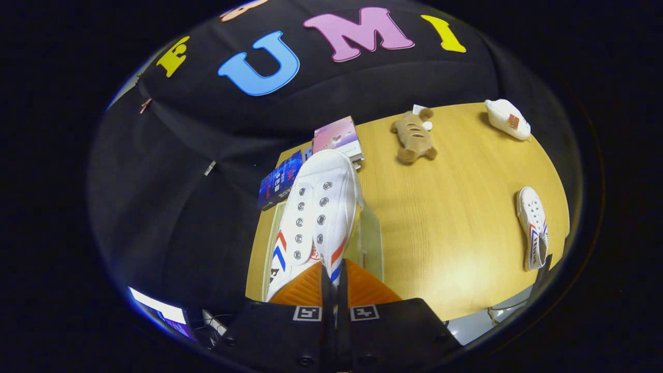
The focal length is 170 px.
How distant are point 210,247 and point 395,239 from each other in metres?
0.840

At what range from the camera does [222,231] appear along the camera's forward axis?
73.9 cm

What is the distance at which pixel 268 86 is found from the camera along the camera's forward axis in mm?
530

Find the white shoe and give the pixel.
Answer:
[316, 212]

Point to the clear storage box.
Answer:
(370, 243)

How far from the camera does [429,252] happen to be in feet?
1.012

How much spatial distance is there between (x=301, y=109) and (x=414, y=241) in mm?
712

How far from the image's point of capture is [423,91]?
528 mm

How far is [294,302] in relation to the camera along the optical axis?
0.250 feet

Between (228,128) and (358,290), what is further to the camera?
(228,128)

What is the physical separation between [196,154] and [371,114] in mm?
972

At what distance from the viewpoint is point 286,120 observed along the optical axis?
0.708m

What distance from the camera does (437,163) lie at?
0.418 metres

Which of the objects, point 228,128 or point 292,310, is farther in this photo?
point 228,128

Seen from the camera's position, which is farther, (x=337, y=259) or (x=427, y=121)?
(x=427, y=121)

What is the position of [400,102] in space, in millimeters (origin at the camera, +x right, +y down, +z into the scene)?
(276, -449, 601)

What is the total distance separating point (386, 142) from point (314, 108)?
1.183 ft

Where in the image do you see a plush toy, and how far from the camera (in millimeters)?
(413, 137), 430 millimeters

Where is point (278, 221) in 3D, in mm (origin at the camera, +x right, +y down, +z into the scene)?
(-124, 71, 346)

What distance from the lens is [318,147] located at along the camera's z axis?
0.546 m
